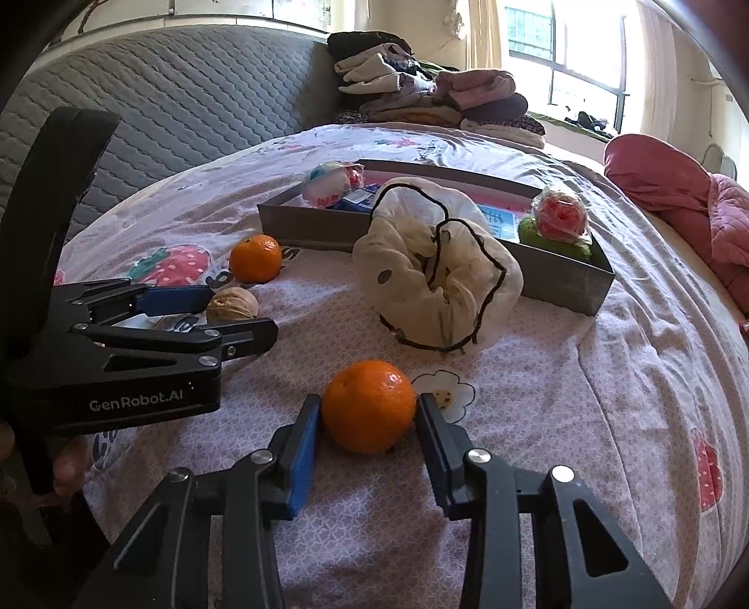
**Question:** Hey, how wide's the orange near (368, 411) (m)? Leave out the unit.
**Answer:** 0.036

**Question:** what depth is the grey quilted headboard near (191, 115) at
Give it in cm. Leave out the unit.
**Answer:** 53.5

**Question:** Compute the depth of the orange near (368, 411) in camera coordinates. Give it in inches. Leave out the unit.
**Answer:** 3.9

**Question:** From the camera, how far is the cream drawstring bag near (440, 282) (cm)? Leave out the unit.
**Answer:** 15.3

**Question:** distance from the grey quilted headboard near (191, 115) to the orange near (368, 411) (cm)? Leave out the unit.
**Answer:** 93.7

